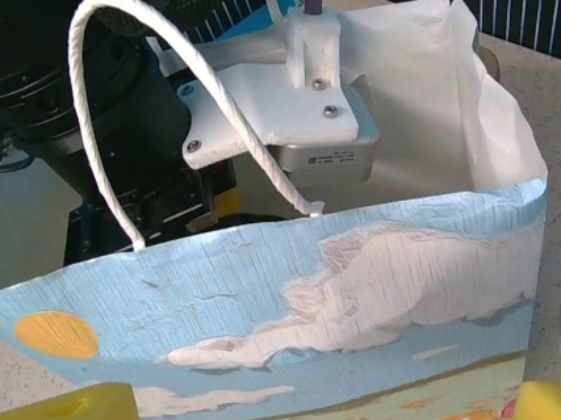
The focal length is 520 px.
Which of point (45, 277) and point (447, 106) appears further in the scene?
point (447, 106)

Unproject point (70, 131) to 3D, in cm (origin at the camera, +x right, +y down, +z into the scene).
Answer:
(-7.2, -2.7, 18.1)

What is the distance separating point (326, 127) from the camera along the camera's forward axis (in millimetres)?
200

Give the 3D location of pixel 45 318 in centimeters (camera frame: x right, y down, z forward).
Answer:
(-8.9, 4.1, 20.0)

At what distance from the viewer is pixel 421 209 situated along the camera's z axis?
154 millimetres

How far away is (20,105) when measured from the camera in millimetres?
172

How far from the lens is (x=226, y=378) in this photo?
227 mm

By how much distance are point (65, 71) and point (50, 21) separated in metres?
0.015

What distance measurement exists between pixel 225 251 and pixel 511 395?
202mm

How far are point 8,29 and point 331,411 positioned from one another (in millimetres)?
225

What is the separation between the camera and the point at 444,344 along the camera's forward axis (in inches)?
8.42

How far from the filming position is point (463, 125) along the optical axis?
9.48 inches

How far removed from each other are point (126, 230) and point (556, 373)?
1.053 ft

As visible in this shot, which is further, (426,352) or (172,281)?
(426,352)

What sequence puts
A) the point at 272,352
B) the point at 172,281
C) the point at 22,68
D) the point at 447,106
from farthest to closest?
the point at 447,106, the point at 272,352, the point at 172,281, the point at 22,68

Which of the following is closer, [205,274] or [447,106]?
[205,274]

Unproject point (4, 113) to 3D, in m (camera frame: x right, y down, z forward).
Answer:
(-0.091, -0.032, 0.177)

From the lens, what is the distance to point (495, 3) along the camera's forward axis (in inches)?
22.20

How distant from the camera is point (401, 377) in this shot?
0.239 meters

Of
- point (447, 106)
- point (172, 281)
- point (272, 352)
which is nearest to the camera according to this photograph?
point (172, 281)

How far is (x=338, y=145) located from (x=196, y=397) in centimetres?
13.6

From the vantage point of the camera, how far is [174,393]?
9.47 inches

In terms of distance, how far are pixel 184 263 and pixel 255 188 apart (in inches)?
4.31
